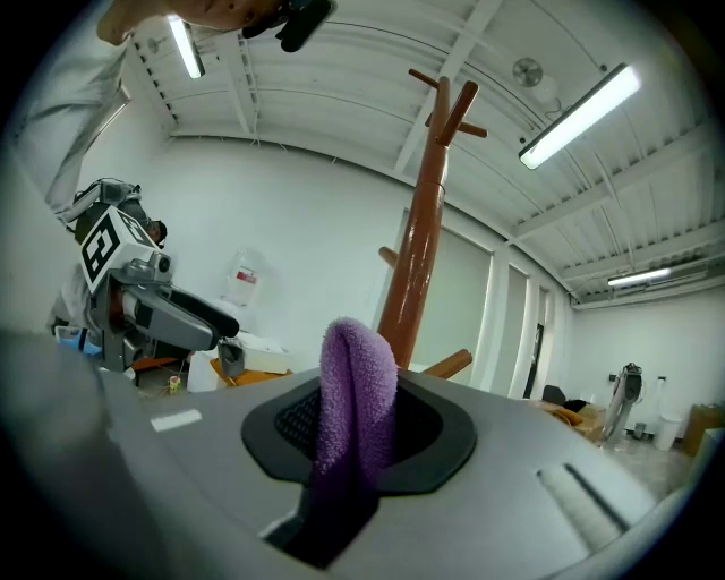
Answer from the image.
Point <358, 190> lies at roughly 173 centimeters from the camera.
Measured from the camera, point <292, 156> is 167 centimeters away.
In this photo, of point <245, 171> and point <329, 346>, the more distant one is point <245, 171>.
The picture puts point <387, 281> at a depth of 162 centimeters.
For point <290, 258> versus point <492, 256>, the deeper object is point <492, 256>.
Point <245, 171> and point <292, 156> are 59 centimeters apart.
